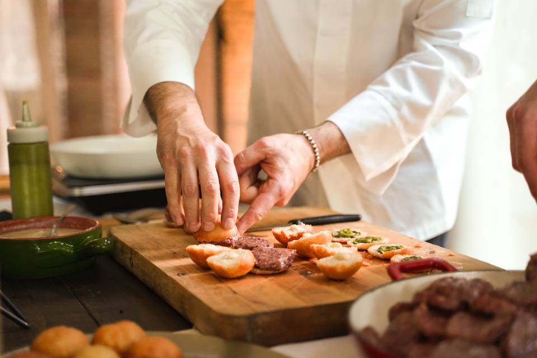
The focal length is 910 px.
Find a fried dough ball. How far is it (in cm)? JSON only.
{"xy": [118, 335], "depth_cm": 91.7}
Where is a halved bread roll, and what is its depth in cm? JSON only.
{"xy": [232, 263], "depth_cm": 110.9}
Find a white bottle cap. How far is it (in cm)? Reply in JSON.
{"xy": [27, 130], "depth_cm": 134.6}
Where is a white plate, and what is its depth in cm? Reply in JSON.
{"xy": [107, 157], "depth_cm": 168.6}
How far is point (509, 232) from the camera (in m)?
1.848
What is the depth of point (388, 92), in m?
1.442
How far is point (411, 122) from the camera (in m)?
1.460
